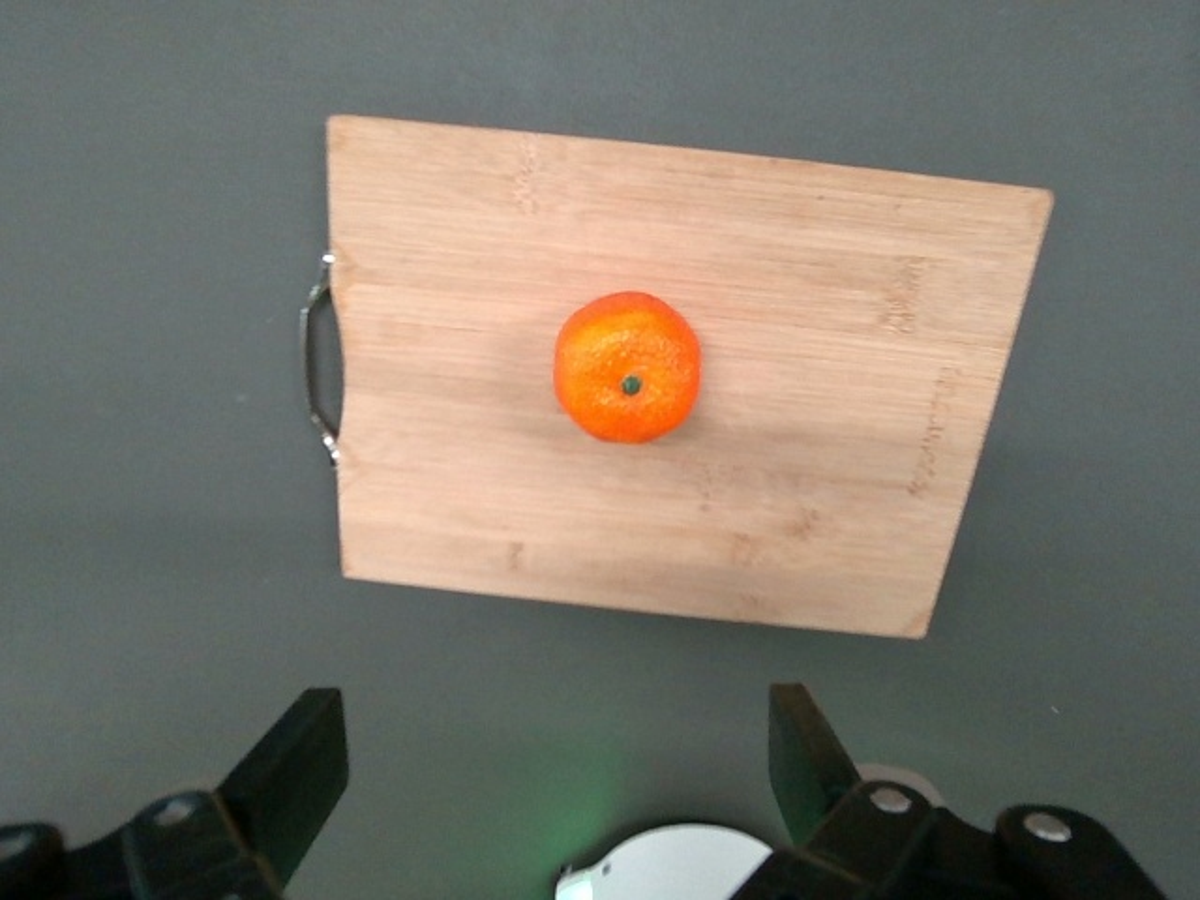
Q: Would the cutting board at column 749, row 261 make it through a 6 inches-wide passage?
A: no
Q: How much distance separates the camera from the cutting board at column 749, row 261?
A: 13.4 inches
